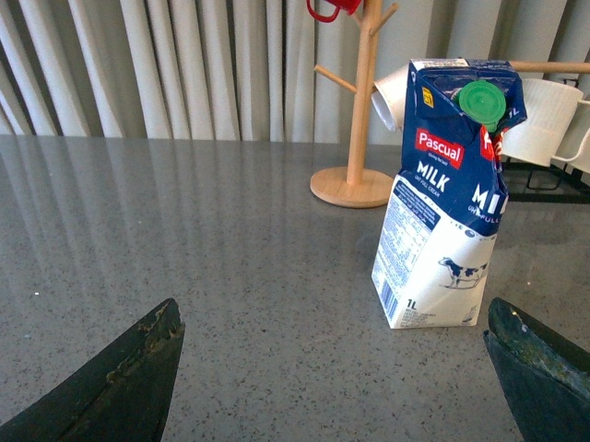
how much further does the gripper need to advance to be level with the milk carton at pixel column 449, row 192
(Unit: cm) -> 15.1 cm
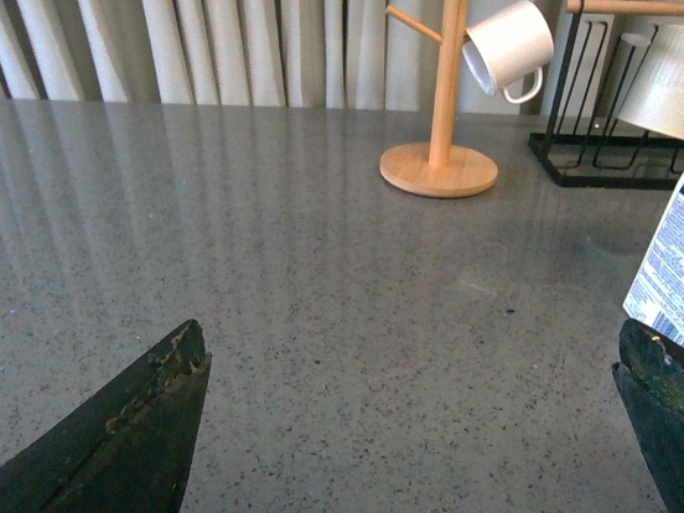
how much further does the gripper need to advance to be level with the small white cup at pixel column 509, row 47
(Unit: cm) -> 39.8 cm
